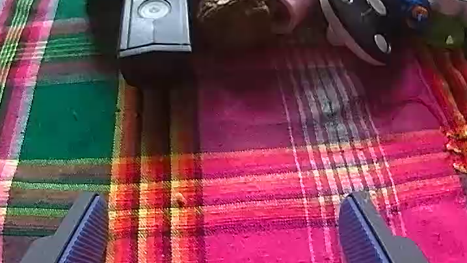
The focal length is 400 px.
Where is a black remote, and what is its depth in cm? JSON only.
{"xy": [153, 50], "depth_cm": 13.6}
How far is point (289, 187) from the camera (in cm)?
12.8
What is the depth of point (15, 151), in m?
0.134
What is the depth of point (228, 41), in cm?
15.8
